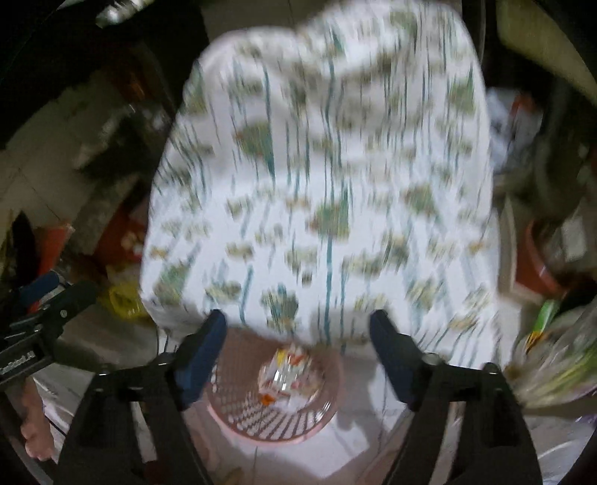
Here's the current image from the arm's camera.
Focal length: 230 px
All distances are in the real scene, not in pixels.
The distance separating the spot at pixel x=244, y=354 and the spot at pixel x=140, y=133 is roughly 598 mm.
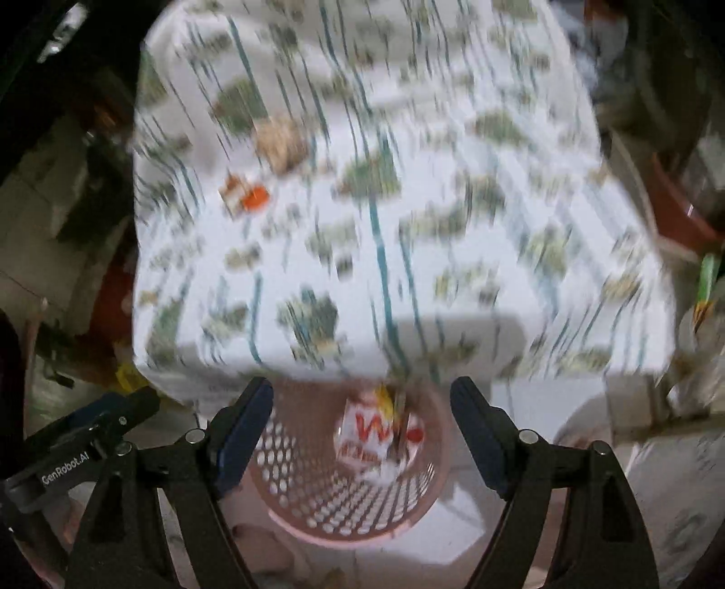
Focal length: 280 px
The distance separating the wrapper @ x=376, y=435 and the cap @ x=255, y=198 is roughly 396 mm.
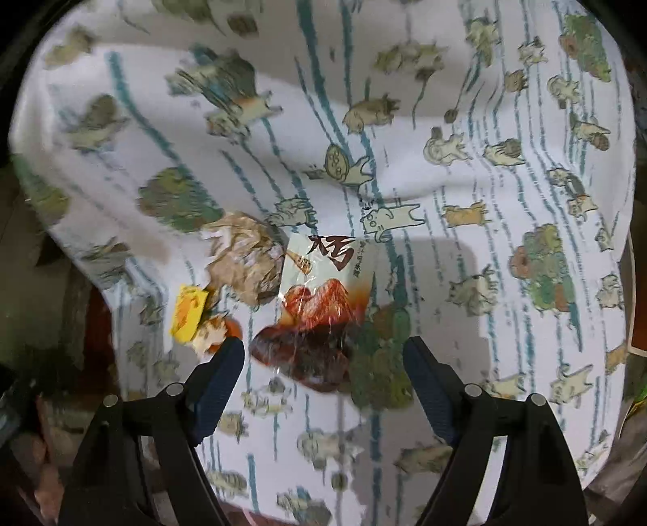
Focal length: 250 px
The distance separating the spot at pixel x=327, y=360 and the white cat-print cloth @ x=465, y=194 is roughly 170 mm.
